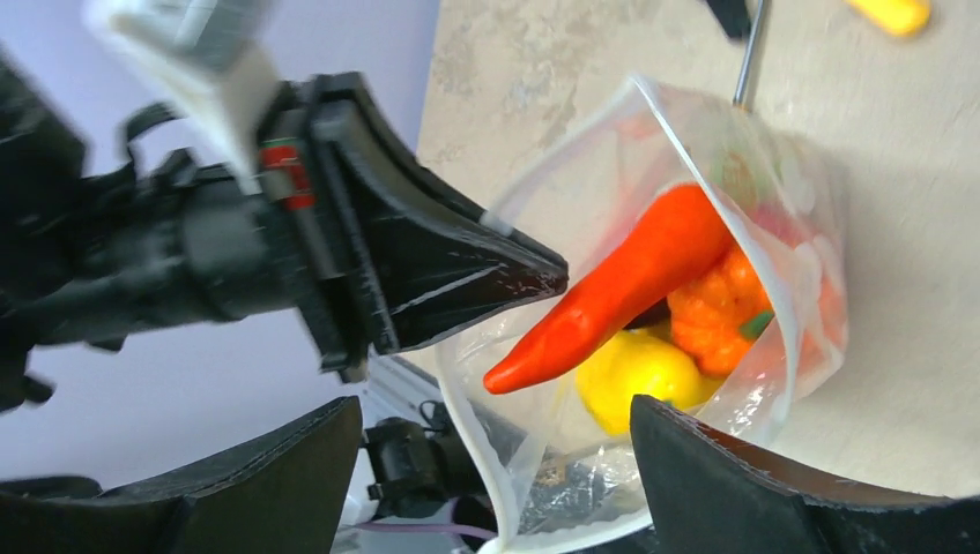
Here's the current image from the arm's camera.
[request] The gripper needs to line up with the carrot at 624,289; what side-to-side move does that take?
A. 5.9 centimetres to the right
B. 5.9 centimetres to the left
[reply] A
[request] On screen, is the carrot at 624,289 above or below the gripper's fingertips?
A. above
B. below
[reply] A
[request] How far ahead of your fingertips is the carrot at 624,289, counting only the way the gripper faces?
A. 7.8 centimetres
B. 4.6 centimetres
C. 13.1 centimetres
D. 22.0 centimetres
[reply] A
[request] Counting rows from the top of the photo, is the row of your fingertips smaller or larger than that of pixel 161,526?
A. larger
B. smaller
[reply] B
